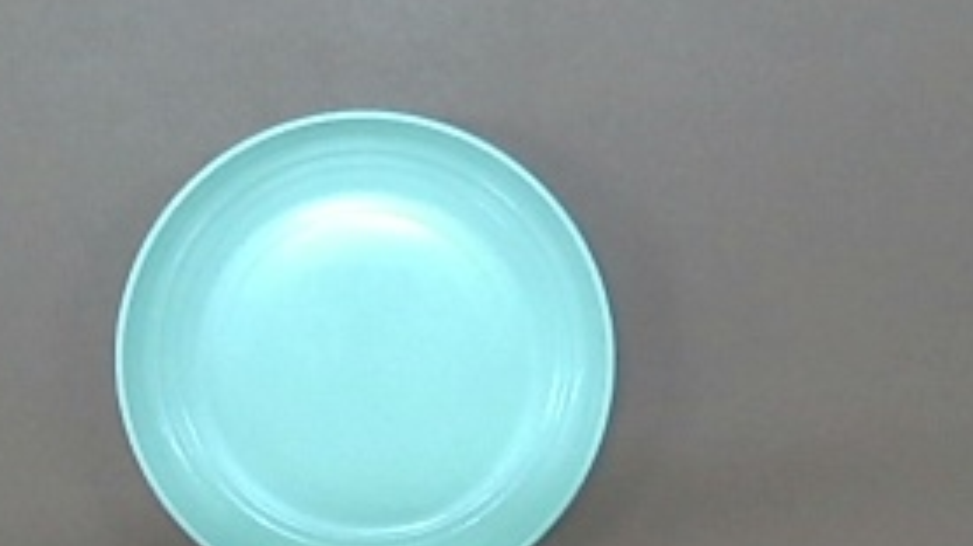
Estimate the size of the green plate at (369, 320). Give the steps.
Real span ≈ 19.8 cm
Edge pixels: (189, 184), (541, 536)
Span in the image = √((541 − 189)² + (536 − 184)²) = 498 px
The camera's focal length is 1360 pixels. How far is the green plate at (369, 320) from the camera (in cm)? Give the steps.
Distance = focal length × real span ÷ span in the image = 1360 × 19.8 ÷ 498 = 54.1 cm
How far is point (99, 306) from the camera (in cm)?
56.0
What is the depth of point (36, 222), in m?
0.554
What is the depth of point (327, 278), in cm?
55.4
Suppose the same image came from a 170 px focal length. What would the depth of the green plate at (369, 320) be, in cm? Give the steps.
Distance = focal length × real span ÷ span in the image = 170 × 19.8 ÷ 498 = 6.8 cm
